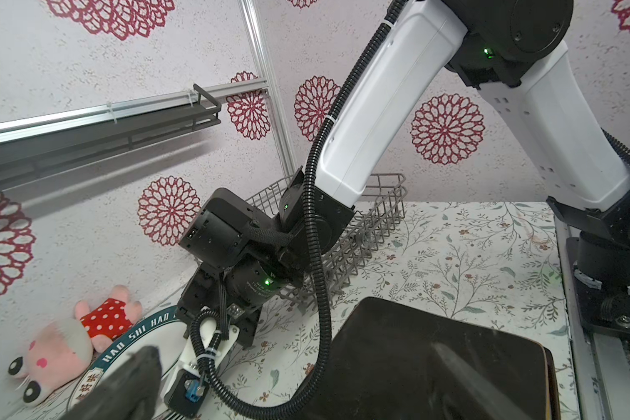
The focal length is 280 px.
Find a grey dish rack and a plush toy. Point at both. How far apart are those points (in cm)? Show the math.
Grey dish rack: pixel (374, 221), depth ~ 70.3 cm
Plush toy: pixel (58, 356), depth ~ 48.3 cm
Gap across the image ~ 64.0 cm
Depth gap = 70.3 - 48.3 = 22.0 cm
Total distance = sqrt(gap across the image**2 + depth gap**2) = sqrt(64.0**2 + 22.0**2) = 67.7 cm
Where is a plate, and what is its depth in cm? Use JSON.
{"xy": [158, 331], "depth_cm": 50.0}
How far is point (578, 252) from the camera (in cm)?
39.7
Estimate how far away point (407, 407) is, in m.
0.269
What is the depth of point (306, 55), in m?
0.862
